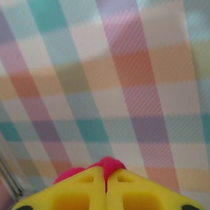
Estimate the distance from the camera to pixel [110, 114]. (Unit: centimetres) Reply in plain English. Looking through the camera, pixel [110, 114] is about 65.0 centimeters away.
So how far away from us is pixel [91, 3] in this picture in centimetres? Reply in plain English. Measured from the camera, pixel [91, 3] is 50.3 centimeters away.
Length of the straight line joining pixel [133, 17] and pixel [9, 144] in centimetres? Reply in plain English. The real-world distance between pixel [133, 17] and pixel [9, 144] is approximately 68.0 centimeters.
Compute the depth of pixel [166, 195] in camera coordinates. (Unit: centimetres) Reply in plain English. Pixel [166, 195] lies at roughly 7.0 centimeters from the camera.
Pixel [119, 138] vs pixel [9, 144]: is the first one farther from the camera? no
depth of pixel [133, 17]
(Unit: centimetres) Reply in plain English. Pixel [133, 17] appears at a camera distance of 48.8 centimeters.
